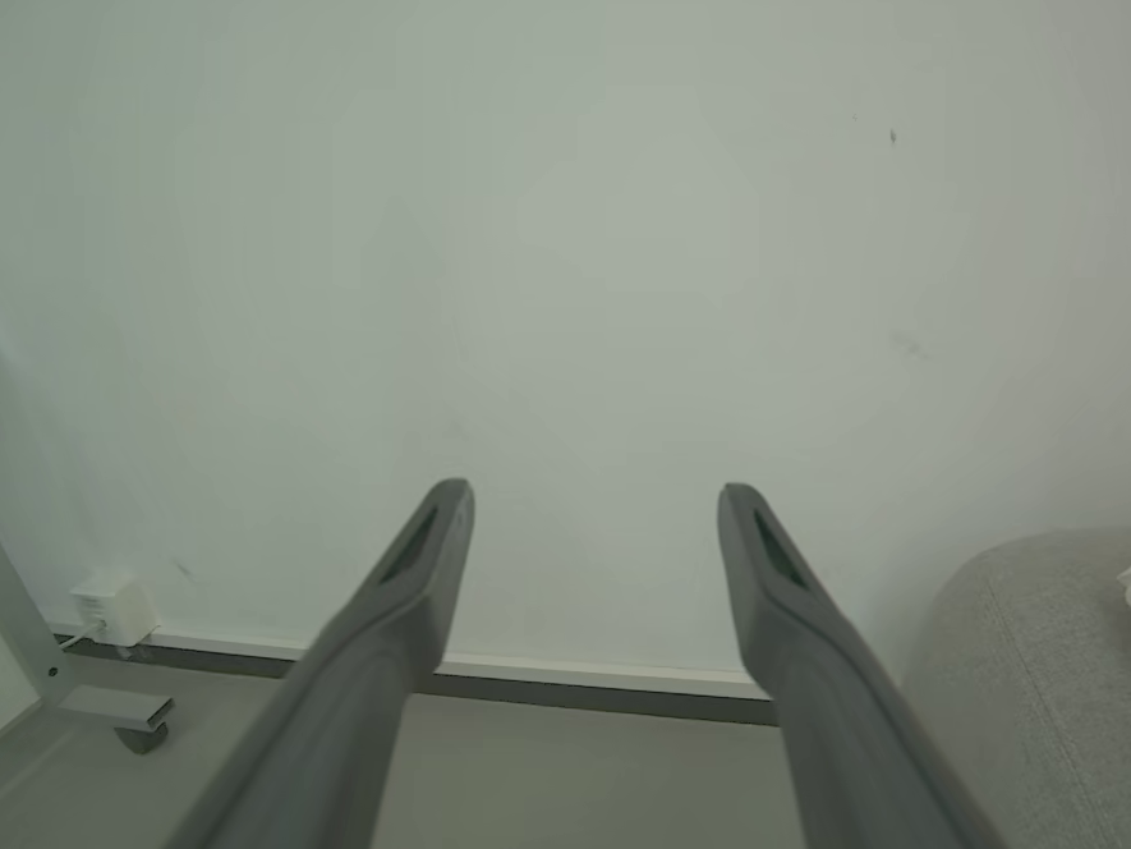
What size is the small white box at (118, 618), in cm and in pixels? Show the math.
True size ≈ 11.8 cm
Opposite edges: (97, 572), (131, 645)
Size in pixels = √((131 - 97)² + (645 - 572)²) = 81 px
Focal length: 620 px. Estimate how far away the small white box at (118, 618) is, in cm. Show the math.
Depth = focal length · true size / size in pixels = 620 · 11.8 / 81 = 90.3 cm
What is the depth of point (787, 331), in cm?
52.9
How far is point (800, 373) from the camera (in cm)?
54.1
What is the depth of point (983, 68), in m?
0.42
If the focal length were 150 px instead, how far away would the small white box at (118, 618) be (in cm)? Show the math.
Depth = focal length · true size / size in pixels = 150 · 11.8 / 81 = 21.9 cm
